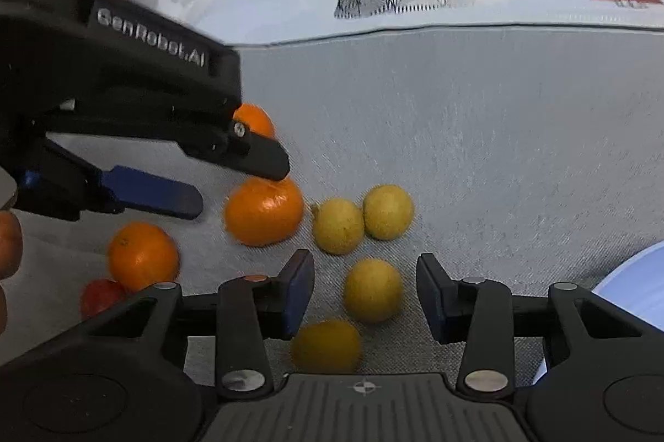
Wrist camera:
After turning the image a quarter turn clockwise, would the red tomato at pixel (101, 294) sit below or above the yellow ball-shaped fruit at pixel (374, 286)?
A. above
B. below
A
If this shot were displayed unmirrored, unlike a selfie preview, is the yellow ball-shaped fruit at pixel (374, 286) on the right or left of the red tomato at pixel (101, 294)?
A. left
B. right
B
